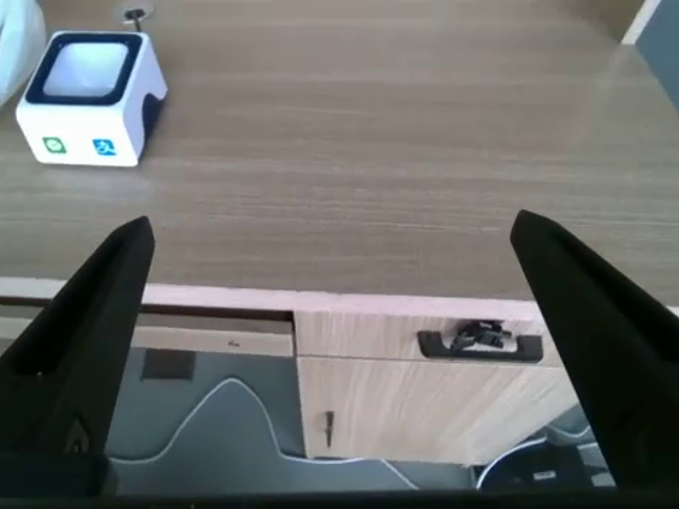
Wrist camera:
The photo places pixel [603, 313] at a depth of 9.2 cm.
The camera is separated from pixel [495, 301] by 34.4 cm.
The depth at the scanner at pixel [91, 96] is 35.4 cm.
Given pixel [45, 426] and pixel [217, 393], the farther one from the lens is pixel [217, 393].
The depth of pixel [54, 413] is 6.5 cm.
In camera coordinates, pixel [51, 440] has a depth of 6.4 cm.
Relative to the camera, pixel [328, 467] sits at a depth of 89.0 cm.
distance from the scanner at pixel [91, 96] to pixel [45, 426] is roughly 36.5 cm
